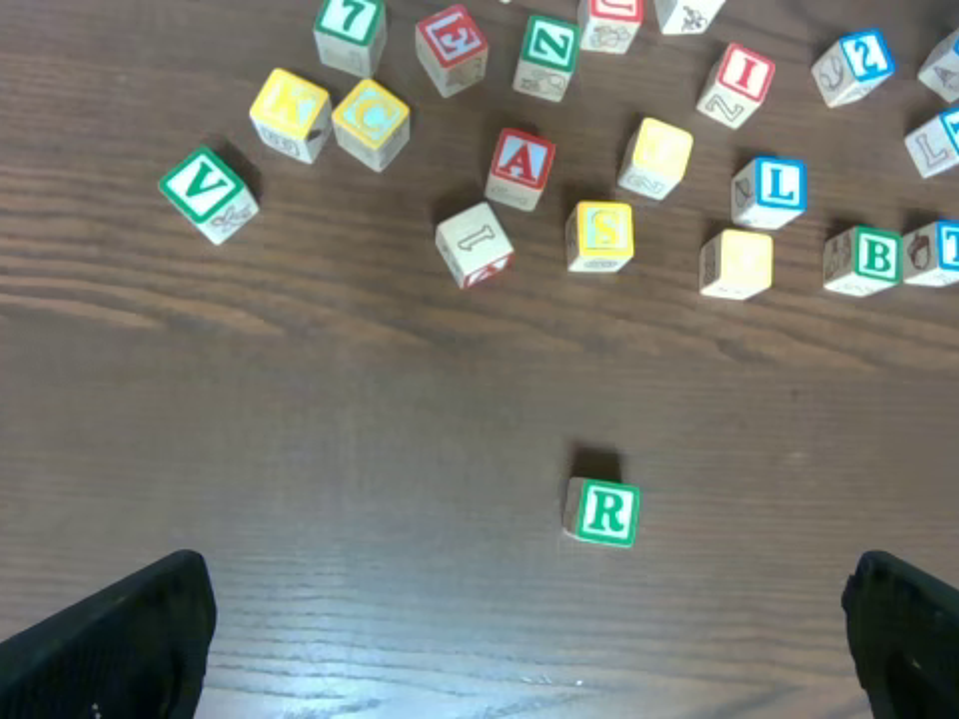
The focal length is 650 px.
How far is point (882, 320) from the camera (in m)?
0.40
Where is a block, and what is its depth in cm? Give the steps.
Position in the image: (370, 116)
Endpoints: (343, 102), (400, 146)
Size in pixels = sqrt((400 - 343)^2 + (146 - 102)^2) = 72 px
Physical size: about 3.5 cm
Distance = focal length * physical size / size in pixels = 650 * 3.5 / 72 = 31.6 cm
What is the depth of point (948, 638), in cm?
7.4
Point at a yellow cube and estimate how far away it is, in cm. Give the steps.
Position in the image: (740, 250)
Endpoints: (700, 264), (772, 264)
Size in pixels = 772 - 700 = 72 px
Physical size: about 3.9 cm
Distance = focal length * physical size / size in pixels = 650 * 3.9 / 72 = 35.2 cm
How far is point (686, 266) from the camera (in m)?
0.38
